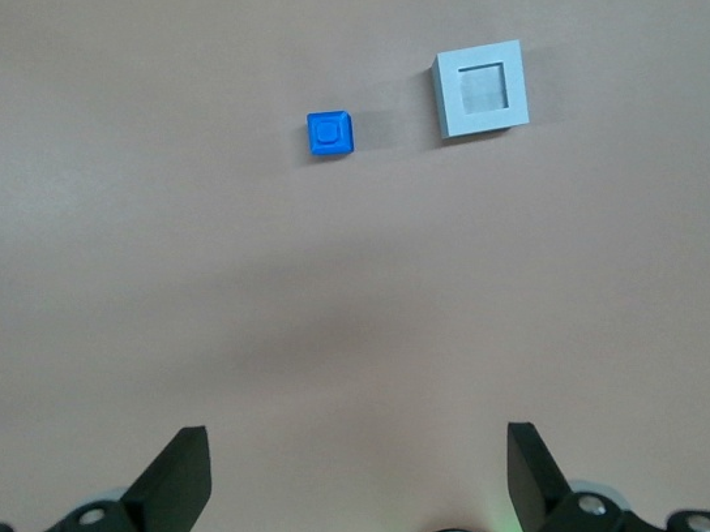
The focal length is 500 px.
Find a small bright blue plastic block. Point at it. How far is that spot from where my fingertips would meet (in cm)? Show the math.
Where the fingertips would meet: at (363, 421), depth ≈ 15.5 cm
Small bright blue plastic block: at (329, 129), depth ≈ 55.3 cm
Forward = object depth - fingertip depth = 55.3 - 15.5 = 39.8 cm
Right of the fingertips ≈ -6.2 cm
Down from the fingertips ≈ -18.4 cm
Distance = √(forward² + right² + down²) = √(39.8² + (-6.2)² + (-18.4)²) = 44.3 cm
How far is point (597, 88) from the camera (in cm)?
62.1
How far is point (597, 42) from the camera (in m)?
0.61
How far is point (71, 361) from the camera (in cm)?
67.4
